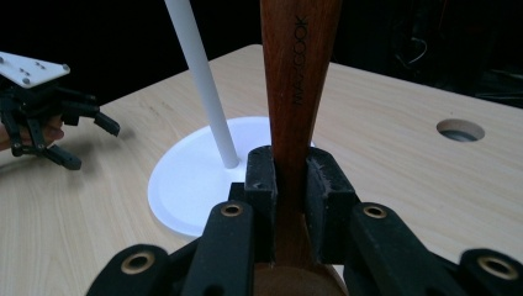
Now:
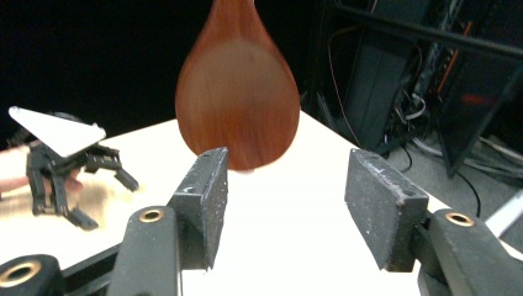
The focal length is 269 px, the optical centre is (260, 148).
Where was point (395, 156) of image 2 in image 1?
hidden
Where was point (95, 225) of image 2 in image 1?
[79, 162]
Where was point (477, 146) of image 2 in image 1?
[492, 78]
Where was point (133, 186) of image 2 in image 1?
[115, 128]
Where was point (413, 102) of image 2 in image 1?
[414, 46]
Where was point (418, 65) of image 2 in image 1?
[411, 4]
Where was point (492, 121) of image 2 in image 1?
[506, 49]
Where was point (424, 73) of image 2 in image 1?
[420, 11]
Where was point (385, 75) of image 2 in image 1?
[376, 19]
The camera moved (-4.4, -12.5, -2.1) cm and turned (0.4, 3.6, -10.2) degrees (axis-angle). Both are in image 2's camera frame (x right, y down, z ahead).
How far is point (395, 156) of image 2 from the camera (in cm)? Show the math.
In image 1: hidden, so can't triangulate
Estimated depth ≈ 144.7 cm
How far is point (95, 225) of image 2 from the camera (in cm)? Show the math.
In image 1: (79, 162)
Lens distortion: small
With the camera's turn undone = (79, 162) rotated by (-0.4, -3.6, 10.2) degrees = (54, 129)
Parallax in y = 129 - 225 = -96 px
Pixels from centre = 129 - 148 = -19 px
Depth = (focal length × move down - pixels from centre × move ahead) / parallax = (269 × (-12.5) - (-19) × (-2.1)) / (-96) = (-3362.5 - 39.9) / (-96) = -3402.4 / (-96) = 35.4 cm
